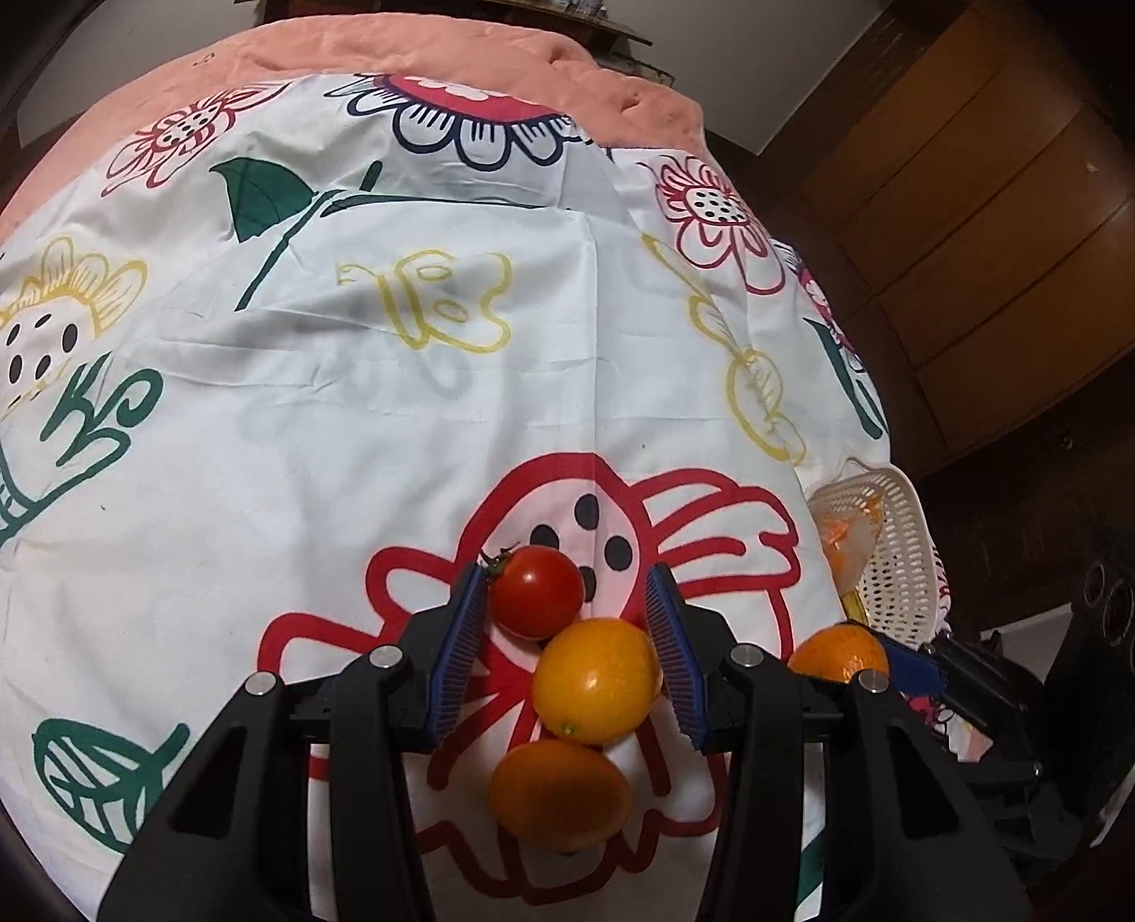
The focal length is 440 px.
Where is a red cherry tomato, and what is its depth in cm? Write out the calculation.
Position in the image: (535, 590)
Edges: (530, 642), (542, 545)
Size in pixels = √((542 - 530)² + (642 - 545)²) = 98 px
True size ≈ 3.0 cm
Distance = focal length × true size / size in pixels = 440 × 3.0 / 98 = 13.5 cm
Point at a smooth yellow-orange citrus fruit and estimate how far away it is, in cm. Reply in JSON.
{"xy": [596, 681], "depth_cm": 10.4}
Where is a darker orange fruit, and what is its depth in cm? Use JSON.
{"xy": [560, 794], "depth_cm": 9.1}
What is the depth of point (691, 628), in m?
0.089
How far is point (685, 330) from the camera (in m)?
0.204
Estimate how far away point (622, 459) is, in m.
0.166
